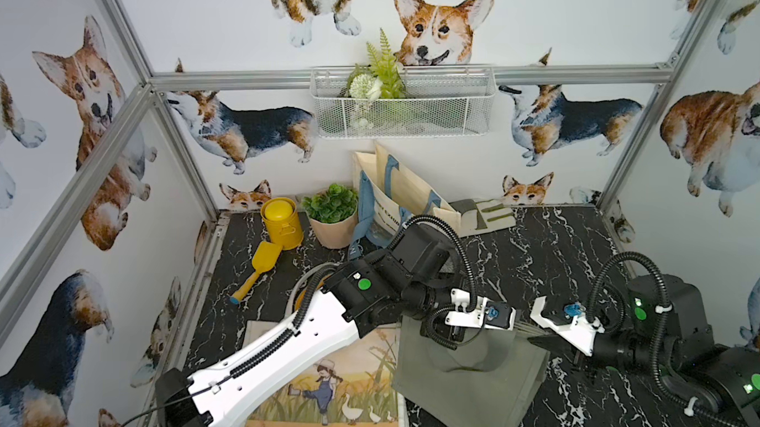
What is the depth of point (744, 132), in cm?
79.5
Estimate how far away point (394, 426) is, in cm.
80.7
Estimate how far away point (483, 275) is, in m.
1.091
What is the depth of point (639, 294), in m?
0.473
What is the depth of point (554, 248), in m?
1.149
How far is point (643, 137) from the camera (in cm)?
106.5
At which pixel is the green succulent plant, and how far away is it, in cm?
(337, 203), 105.0 cm
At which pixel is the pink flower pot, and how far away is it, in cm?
(336, 235), 109.1 cm
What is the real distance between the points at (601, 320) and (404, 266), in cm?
29.4
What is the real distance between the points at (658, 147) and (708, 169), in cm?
16.4
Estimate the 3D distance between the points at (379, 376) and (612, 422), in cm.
48.9
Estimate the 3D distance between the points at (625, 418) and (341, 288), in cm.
72.2
